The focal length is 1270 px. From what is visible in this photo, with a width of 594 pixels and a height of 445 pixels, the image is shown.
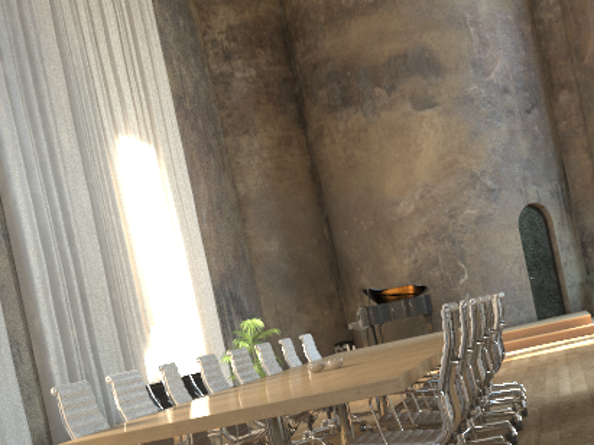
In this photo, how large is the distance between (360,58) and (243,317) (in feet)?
18.5

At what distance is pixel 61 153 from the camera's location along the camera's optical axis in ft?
53.3

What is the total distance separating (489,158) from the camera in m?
25.0

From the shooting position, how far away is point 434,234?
24.9m

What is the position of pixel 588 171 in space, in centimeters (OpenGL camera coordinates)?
(594, 101, -2632)

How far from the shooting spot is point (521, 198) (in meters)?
25.1

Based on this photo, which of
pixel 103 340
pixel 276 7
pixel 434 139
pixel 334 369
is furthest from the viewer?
pixel 276 7

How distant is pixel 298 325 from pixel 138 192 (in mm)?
7864

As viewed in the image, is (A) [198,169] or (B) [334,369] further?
(A) [198,169]

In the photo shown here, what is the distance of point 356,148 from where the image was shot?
25698 mm

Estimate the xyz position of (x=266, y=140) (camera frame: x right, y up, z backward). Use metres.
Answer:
(-0.63, 1.64, -26.43)

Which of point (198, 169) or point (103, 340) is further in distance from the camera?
point (198, 169)

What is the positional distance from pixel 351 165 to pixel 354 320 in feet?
10.6

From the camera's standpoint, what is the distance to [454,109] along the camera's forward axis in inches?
986

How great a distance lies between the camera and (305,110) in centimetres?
2717

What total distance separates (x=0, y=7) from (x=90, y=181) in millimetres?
2696

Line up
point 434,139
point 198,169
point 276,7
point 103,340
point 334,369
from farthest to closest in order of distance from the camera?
point 276,7 > point 434,139 > point 198,169 > point 103,340 > point 334,369

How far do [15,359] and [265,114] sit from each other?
44.3 feet

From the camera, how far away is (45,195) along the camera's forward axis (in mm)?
15251

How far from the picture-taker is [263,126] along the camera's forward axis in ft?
86.8

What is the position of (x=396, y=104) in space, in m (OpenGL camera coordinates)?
(1.93, 2.25, -25.20)

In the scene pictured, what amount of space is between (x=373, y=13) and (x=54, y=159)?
36.1ft
